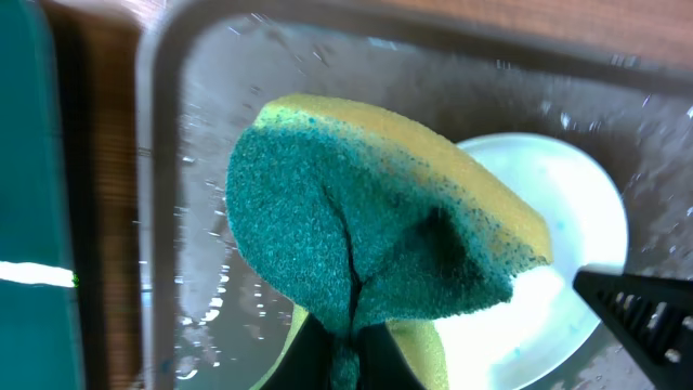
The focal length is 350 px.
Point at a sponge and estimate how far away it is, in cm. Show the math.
Location: (381, 229)
Endpoints: (306, 309), (444, 138)
Apparent size = √((444 - 306)² + (309 - 138)²) = 220 px
True size ≈ 4.9 cm
Depth = focal length · true size / apparent size = 350 · 4.9 / 220 = 7.8 cm
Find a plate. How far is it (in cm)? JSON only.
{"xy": [509, 341], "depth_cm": 26.0}
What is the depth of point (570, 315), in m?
0.250
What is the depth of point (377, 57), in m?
0.181
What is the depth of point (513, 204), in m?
0.074
